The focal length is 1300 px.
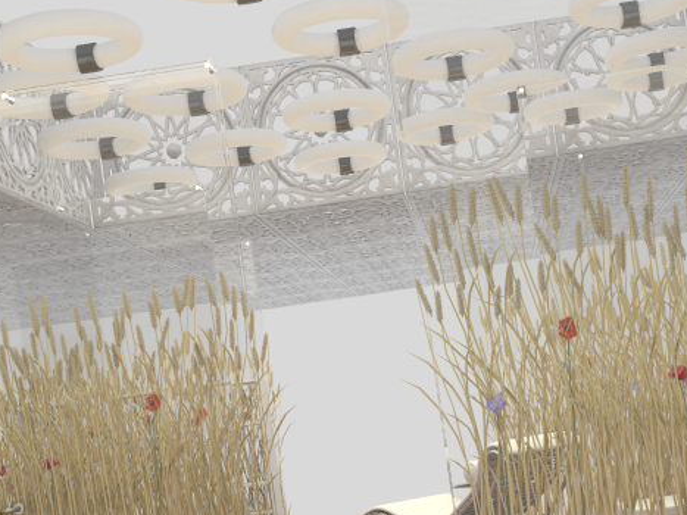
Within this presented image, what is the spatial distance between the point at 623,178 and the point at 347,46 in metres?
3.23

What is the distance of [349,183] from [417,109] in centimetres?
645

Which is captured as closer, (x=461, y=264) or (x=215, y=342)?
(x=461, y=264)

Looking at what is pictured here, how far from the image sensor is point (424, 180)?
4223mm

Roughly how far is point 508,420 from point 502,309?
13.9 inches

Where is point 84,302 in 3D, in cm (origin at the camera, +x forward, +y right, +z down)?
(560, -109, 19)

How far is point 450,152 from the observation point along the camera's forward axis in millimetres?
4223

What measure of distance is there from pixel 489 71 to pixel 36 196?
90.7 inches

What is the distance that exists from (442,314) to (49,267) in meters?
2.14

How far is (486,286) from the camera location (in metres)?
4.16

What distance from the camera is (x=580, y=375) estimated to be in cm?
409

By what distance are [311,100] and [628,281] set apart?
4.51 metres

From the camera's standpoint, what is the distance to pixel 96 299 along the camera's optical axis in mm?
5597

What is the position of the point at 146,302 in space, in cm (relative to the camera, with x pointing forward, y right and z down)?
(557, -83, 19)

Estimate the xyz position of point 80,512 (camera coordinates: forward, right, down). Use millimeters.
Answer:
(5499, -1105, 1073)

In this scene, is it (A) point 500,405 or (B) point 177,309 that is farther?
(B) point 177,309

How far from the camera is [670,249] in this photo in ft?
13.5

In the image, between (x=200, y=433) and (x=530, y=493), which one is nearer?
(x=530, y=493)

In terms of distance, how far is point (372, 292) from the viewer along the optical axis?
17755mm

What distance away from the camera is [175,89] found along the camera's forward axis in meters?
5.66

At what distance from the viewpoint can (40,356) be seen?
5599 millimetres
